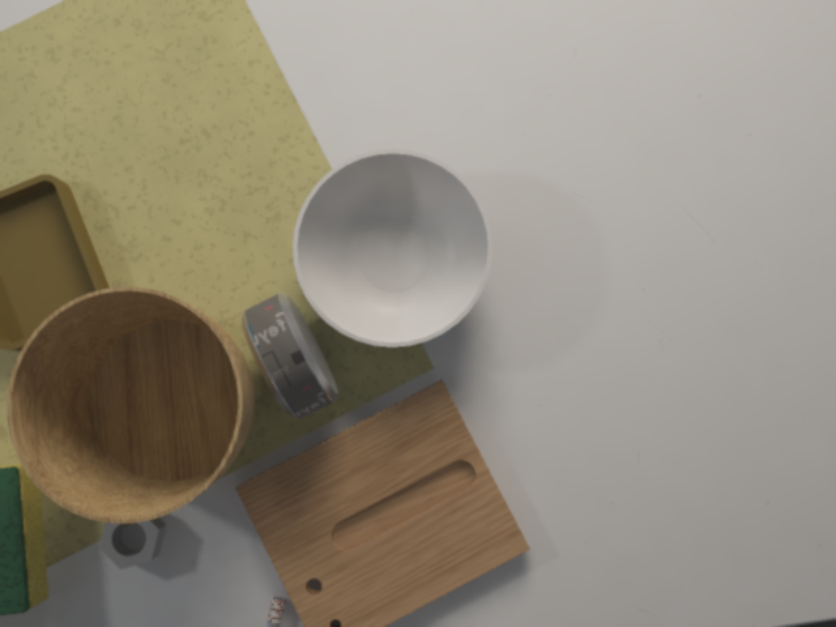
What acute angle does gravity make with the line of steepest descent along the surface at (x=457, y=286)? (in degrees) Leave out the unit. 41
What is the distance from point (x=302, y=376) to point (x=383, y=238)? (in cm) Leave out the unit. 13.8
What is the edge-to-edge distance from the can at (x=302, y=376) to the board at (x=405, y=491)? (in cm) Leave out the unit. 2.8
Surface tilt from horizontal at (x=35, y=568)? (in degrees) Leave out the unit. 89
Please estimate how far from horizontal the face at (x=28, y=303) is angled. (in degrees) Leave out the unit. 0
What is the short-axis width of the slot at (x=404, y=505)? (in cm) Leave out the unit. 2.2
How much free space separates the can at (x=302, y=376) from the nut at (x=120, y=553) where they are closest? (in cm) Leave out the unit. 12.8
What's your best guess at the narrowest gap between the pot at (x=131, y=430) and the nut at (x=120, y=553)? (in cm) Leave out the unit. 1.4
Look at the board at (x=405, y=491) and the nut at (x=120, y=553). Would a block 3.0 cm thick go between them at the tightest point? Yes
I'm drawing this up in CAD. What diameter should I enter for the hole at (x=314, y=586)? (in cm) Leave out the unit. 1.2
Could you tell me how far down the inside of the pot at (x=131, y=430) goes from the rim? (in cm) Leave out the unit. 10.1
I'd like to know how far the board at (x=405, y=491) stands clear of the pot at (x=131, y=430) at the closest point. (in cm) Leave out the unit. 1.7
